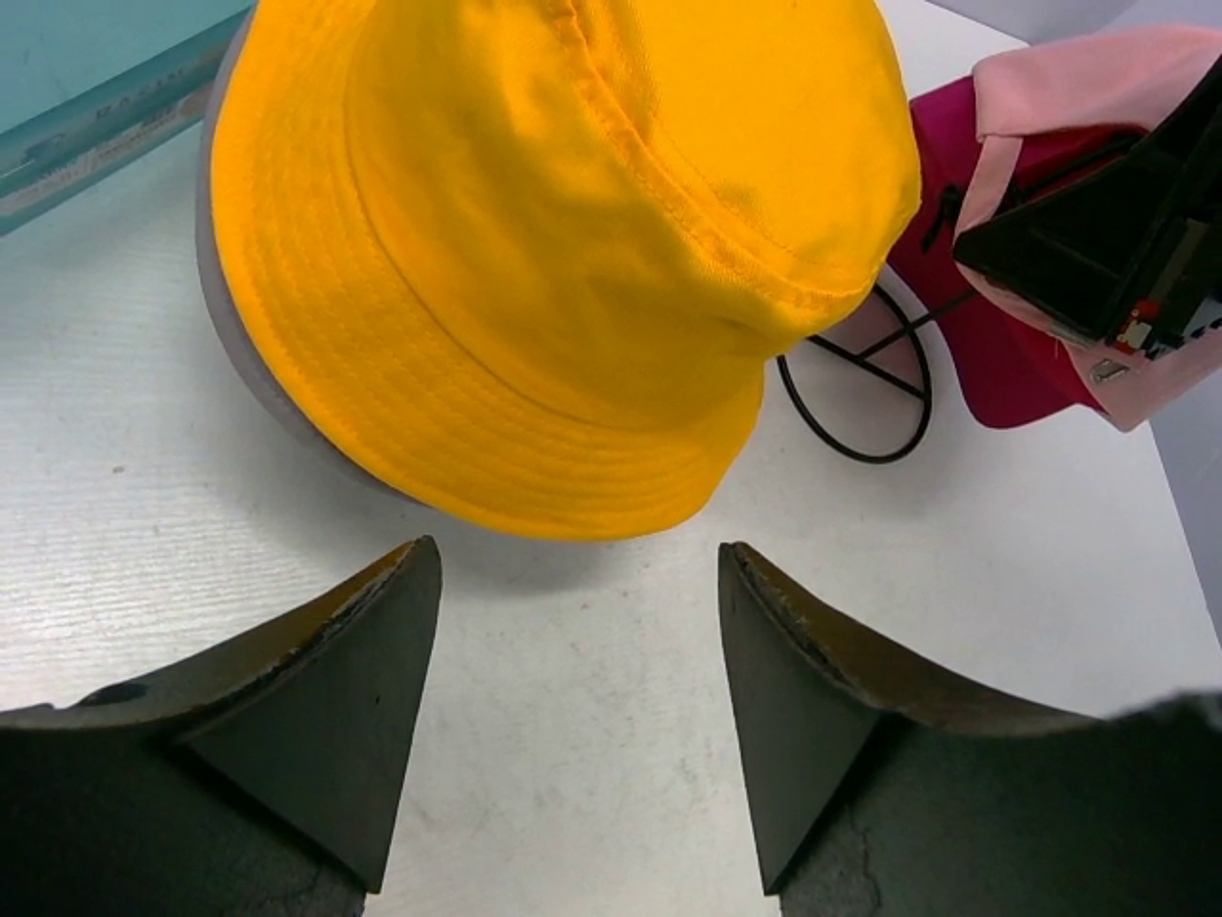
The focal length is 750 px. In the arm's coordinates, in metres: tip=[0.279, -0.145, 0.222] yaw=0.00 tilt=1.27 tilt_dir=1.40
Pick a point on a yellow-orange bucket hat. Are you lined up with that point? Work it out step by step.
Yellow-orange bucket hat: pixel (527, 234)
Going straight down, the gripper lands at: (369, 644)
Offset right in the picture ≈ -0.010 m, ignoring height (the point only appears right of the landing spot because of the viewpoint)
Offset up in the picture ≈ 0.080 m
Picture right, in the arm's axes = (cos(yaw), sin(yaw)) = (cos(0.00), sin(0.00)) = (1.000, 0.000)
Picture up, in the arm's axes = (-sin(yaw), cos(yaw)) = (0.000, 1.000)
Move = offset right * picture right + offset up * picture up = -0.010 * (1.000, 0.000) + 0.080 * (0.000, 1.000) = (-0.010, 0.080) m
New position = tip + move = (0.279, -0.145) + (-0.010, 0.080) = (0.269, -0.065) m
Length of the move = sqrt((-0.010)^2 + 0.080^2) = 0.081 m
Lined up (within 0.02 m)? 0.081 >= 0.02, so no
